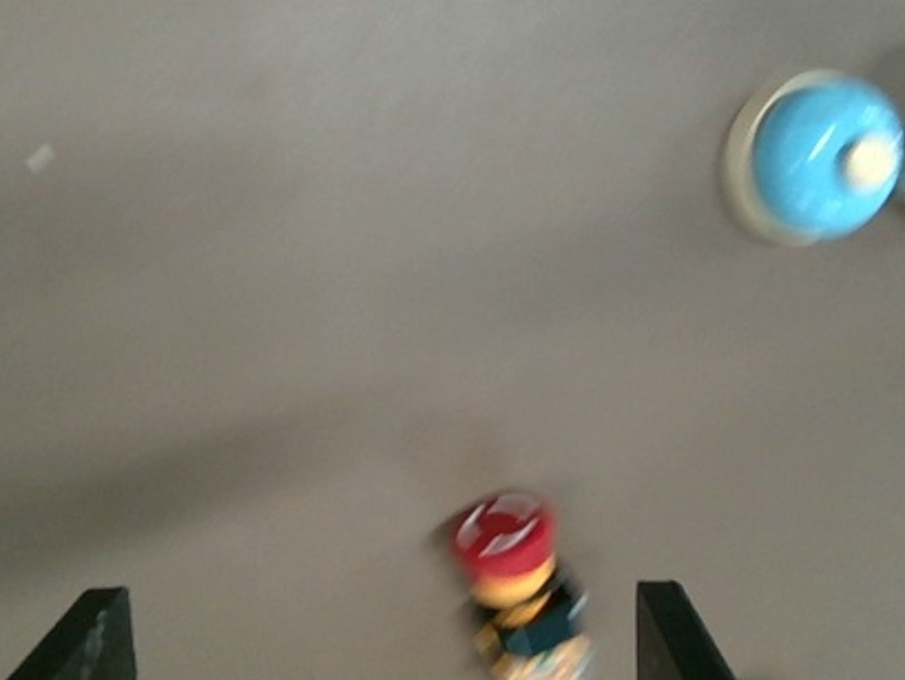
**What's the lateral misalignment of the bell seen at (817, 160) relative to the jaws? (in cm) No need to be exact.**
Looks like 15 cm to the right.

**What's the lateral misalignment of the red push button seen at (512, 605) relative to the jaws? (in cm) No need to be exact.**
Looks like 4 cm to the right.

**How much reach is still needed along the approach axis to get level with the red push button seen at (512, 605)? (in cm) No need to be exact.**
Around 15 cm forward.

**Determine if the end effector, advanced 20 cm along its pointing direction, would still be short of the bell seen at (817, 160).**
No

